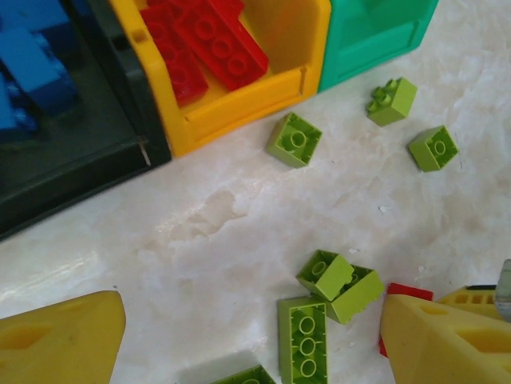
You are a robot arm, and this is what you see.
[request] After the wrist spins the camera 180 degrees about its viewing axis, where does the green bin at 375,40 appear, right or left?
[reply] left
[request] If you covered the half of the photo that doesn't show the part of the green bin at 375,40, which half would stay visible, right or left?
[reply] right
